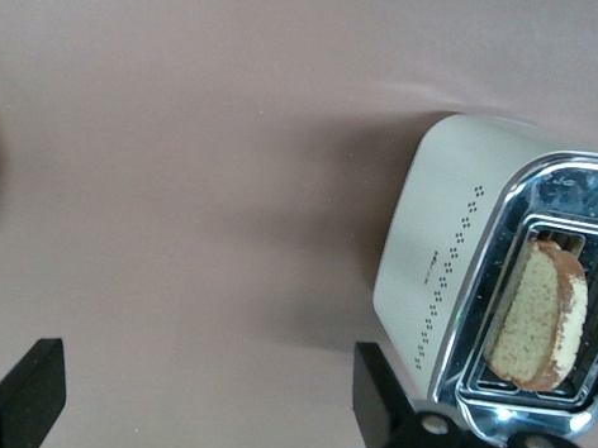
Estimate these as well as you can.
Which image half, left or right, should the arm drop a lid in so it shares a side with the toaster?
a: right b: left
a

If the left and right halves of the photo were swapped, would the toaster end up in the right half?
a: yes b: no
b

